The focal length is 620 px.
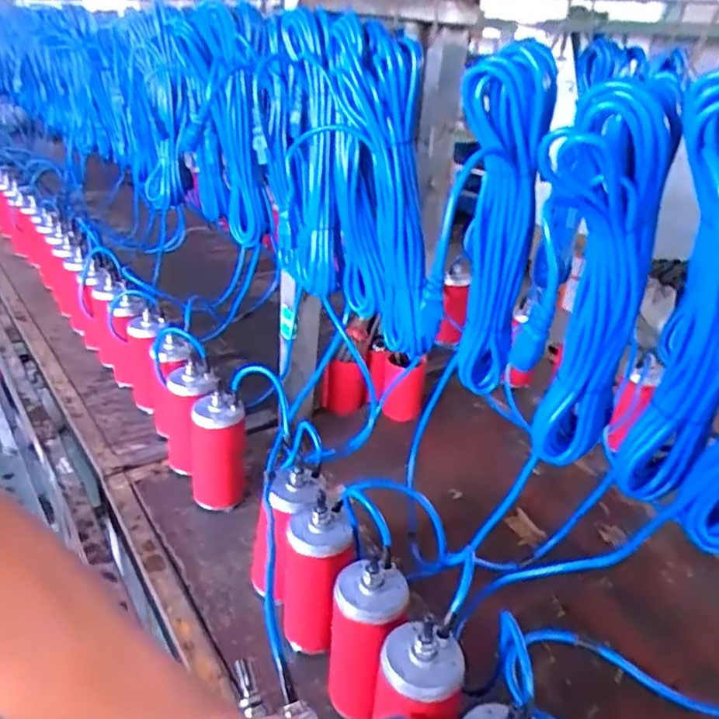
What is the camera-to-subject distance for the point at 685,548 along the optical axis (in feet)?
2.959

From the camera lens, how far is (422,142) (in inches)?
41.12

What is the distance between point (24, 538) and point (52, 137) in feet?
7.009

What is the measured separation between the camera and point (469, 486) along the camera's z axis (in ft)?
3.551

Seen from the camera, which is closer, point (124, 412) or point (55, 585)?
point (55, 585)

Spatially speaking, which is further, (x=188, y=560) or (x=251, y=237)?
(x=251, y=237)

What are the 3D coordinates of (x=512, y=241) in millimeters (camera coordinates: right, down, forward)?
(147, -114, 595)

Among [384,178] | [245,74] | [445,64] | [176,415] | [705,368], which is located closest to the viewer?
[705,368]

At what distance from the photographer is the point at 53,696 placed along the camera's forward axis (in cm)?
30.6

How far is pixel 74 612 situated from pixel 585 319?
42.8 centimetres

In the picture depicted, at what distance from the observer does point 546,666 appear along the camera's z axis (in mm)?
751

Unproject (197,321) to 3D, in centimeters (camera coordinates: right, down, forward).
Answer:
(-31.2, -7.3, 119.5)

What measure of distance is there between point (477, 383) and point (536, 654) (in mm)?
349

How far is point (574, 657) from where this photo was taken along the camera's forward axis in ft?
2.461

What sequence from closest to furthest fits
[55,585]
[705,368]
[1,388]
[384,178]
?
[55,585] < [705,368] < [384,178] < [1,388]

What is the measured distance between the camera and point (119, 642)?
0.320m

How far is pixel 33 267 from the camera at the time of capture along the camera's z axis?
74.04 inches

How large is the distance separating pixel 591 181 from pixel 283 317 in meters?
0.686

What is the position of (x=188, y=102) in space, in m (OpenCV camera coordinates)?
(-0.305, -0.457, 1.103)

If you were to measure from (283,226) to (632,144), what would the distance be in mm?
407

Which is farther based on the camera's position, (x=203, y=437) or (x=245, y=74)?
(x=203, y=437)

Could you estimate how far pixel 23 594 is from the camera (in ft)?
1.027

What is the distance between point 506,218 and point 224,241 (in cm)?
166.5
